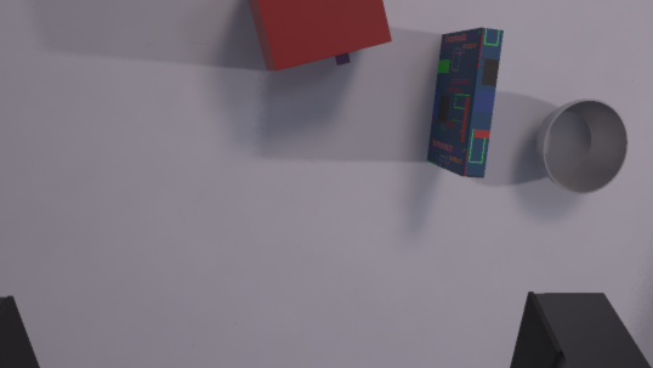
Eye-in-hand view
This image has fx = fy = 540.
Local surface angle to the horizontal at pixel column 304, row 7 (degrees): 0
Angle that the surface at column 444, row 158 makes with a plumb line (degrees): 0
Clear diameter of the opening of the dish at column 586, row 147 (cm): 6.7
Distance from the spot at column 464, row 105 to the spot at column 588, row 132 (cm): 13.7
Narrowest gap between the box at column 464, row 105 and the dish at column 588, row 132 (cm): 5.9
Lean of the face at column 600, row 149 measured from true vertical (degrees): 26
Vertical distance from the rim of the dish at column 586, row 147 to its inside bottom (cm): 2.7
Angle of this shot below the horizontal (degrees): 74
